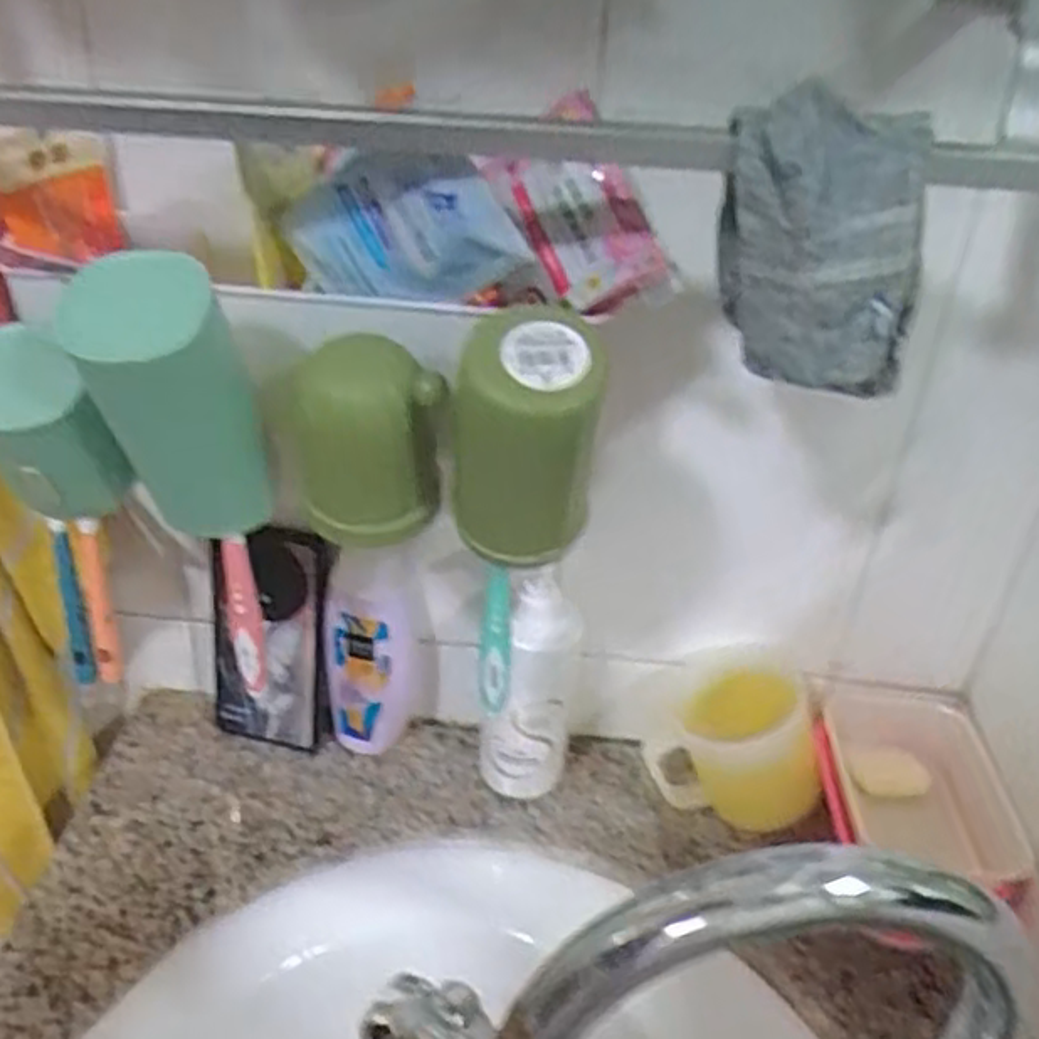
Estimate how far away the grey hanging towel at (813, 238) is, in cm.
38.3
